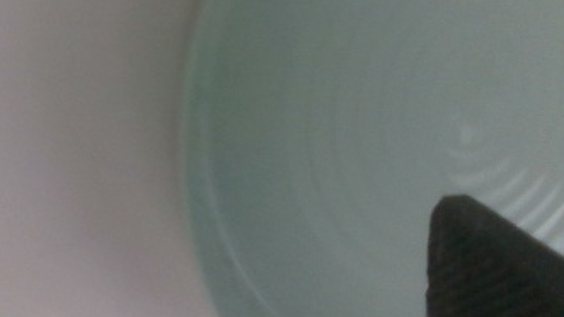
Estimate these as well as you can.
1. How much do the fingers need to go left or right to get in line with the mint green bowl at (x=447, y=87)?
right: 0.068 m
2. What's the along-axis gap between the gripper tips and the mint green bowl at (x=447, y=87)?
0.088 m
